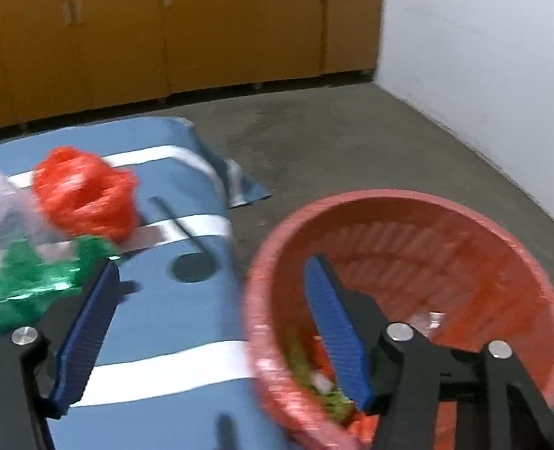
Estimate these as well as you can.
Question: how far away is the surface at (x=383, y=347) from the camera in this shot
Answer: roughly 0.079 meters

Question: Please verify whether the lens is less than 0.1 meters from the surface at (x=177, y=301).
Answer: no

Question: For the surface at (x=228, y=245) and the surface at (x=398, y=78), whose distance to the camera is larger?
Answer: the surface at (x=398, y=78)

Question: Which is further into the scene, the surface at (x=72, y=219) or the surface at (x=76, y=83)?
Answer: the surface at (x=76, y=83)

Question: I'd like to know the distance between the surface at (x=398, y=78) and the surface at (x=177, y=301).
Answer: roughly 1.854 meters

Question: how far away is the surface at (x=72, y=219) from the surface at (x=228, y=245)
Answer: roughly 0.127 meters

